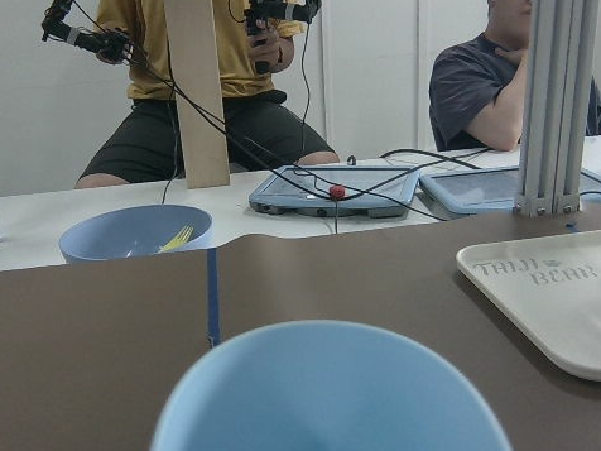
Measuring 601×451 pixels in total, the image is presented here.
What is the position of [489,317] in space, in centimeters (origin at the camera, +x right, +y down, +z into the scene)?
(15.7, 7.7, 49.7)

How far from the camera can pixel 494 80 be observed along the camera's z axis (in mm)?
1486

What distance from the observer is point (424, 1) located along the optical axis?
2.505 meters

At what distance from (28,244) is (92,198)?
0.240 meters

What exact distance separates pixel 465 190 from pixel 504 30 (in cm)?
71.2

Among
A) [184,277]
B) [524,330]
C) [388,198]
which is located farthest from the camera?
[388,198]

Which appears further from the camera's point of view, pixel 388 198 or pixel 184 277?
pixel 388 198

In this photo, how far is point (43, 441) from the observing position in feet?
1.257

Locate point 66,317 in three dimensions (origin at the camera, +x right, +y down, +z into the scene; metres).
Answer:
(-0.216, 0.085, 0.536)

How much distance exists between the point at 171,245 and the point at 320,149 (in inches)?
27.61

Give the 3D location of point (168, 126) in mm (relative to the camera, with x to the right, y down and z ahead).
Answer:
(-350, -262, 1542)

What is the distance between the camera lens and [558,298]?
1.696 ft

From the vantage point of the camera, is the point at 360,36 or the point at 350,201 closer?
the point at 350,201

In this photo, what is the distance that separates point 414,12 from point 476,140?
1276 mm

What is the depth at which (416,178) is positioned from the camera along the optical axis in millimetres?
1116

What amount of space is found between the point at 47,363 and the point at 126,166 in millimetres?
989

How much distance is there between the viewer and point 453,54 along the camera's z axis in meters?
1.546

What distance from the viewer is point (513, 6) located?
1501 mm

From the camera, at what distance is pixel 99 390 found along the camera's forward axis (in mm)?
431

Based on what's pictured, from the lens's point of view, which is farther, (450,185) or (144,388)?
(450,185)

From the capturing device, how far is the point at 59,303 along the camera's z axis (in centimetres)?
56.3

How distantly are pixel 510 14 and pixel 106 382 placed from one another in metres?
1.427

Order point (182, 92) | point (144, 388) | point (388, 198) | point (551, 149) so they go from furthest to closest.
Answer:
point (182, 92) → point (388, 198) → point (551, 149) → point (144, 388)
